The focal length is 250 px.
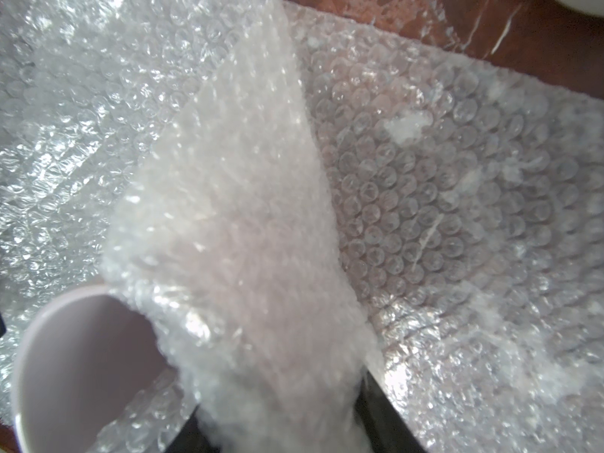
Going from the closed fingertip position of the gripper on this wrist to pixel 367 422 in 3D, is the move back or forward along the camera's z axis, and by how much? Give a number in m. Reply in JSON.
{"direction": "back", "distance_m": 0.021}

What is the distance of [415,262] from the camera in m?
0.135

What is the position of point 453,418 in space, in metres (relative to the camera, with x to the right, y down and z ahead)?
(0.081, 0.097, 0.139)

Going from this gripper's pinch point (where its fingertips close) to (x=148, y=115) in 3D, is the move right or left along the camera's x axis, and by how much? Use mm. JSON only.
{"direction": "left", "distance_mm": 89}

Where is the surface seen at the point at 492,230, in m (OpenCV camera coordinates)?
(0.092, 0.002, 0.127)

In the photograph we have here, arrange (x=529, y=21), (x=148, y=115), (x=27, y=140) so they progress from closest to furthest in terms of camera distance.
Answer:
1. (x=529, y=21)
2. (x=148, y=115)
3. (x=27, y=140)

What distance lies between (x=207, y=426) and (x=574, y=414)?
0.175 m

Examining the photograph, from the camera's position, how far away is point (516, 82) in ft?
0.392

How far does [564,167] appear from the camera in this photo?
119 millimetres

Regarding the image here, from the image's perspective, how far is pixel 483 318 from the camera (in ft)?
0.433

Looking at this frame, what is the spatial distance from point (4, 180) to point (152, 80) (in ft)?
0.465

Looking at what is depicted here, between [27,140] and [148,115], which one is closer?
[148,115]

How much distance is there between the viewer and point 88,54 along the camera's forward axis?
15.4cm

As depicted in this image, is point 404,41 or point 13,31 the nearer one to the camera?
point 404,41

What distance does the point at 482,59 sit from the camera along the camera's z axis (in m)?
0.121

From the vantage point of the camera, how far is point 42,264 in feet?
0.588

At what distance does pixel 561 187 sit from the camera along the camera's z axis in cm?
12.0

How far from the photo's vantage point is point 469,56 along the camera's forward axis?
0.121 meters

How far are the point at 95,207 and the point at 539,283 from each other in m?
0.258

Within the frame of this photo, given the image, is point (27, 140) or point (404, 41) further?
point (27, 140)

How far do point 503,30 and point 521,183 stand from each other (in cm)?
6.5

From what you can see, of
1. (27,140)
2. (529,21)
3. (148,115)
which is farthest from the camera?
(27,140)

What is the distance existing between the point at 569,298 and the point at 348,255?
10.3 centimetres

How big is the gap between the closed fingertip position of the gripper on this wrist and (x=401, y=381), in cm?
8.0

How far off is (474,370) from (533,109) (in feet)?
0.397

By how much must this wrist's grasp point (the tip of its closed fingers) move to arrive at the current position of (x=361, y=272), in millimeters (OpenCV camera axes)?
(35, -28, 45)

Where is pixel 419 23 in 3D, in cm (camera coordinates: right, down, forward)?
(5.6, -9.0, 12.3)
